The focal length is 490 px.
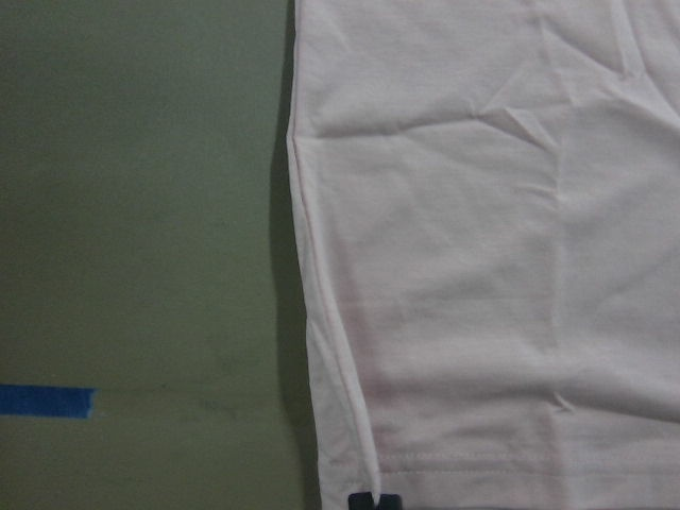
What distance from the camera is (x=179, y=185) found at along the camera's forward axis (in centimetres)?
17.5

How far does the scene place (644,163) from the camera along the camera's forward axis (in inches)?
7.68

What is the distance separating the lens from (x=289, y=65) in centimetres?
18.1

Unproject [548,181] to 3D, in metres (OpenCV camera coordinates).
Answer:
(0.080, -0.030, 0.190)

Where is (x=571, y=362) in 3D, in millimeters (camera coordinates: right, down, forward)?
(87, 40, 187)

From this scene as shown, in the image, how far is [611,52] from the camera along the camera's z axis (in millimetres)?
196

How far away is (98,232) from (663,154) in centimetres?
21.6

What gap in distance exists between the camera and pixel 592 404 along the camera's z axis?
18.7cm

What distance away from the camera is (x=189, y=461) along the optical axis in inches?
6.70

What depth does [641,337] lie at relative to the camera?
0.191 m

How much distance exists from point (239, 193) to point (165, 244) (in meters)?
0.031

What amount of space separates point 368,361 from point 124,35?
0.145m

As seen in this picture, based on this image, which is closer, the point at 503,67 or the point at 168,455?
the point at 168,455

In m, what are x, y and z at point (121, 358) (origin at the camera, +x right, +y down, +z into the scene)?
(-0.075, 0.034, 0.169)

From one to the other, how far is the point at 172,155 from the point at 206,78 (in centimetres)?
3.1

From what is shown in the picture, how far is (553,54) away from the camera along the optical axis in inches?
7.60

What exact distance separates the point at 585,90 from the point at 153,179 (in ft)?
0.550

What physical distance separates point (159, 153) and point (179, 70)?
0.101ft

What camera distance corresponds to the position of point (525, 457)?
183mm
